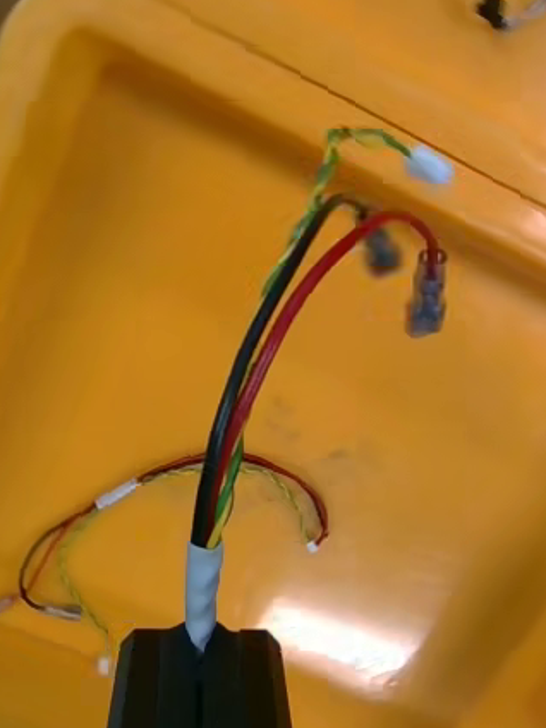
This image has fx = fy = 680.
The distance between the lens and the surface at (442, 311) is 11.3 in.
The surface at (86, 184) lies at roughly 10.2 in from the camera.
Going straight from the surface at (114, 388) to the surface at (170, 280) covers 2.1 in.
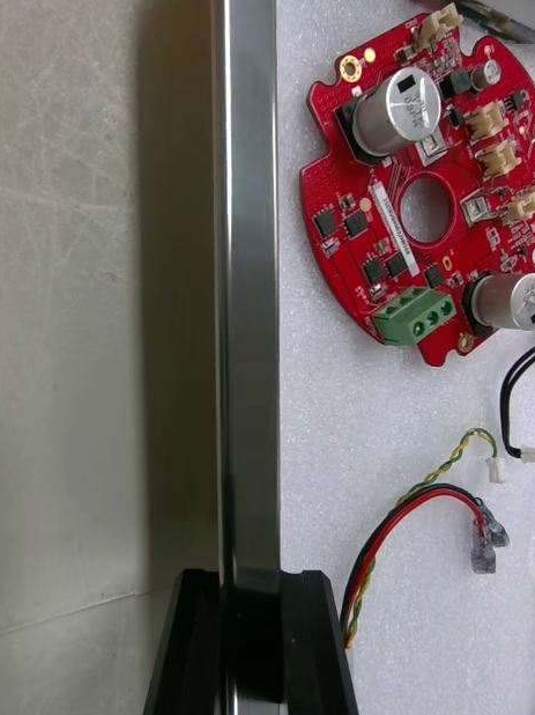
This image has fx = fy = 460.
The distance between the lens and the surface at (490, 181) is 5.4 in.
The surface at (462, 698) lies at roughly 6.8 in from the camera.
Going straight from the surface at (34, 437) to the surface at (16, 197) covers 1.9 in.
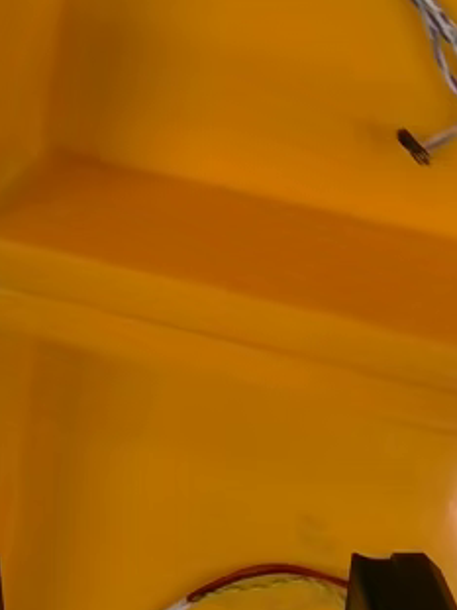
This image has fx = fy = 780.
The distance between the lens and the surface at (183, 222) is 9.7 in.
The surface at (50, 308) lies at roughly 8.9 in from the camera.
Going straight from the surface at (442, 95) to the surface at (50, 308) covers 5.6 in.
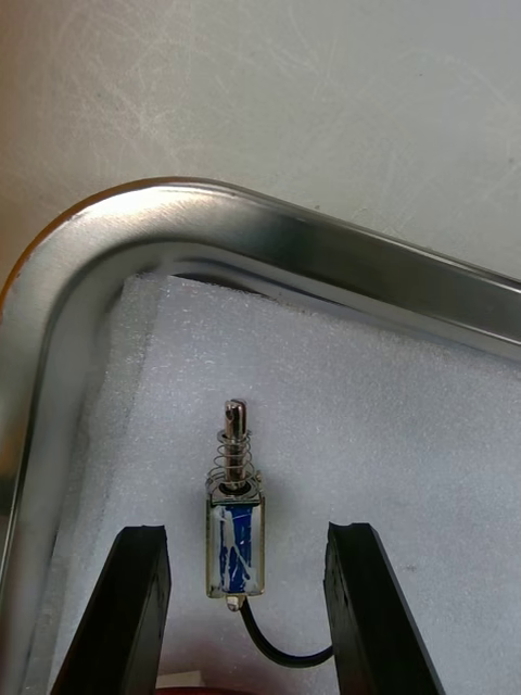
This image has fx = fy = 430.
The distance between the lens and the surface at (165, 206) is 3.1 in.
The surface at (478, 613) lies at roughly 5.4 in from the camera.
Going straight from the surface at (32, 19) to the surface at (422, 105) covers 3.7 in.
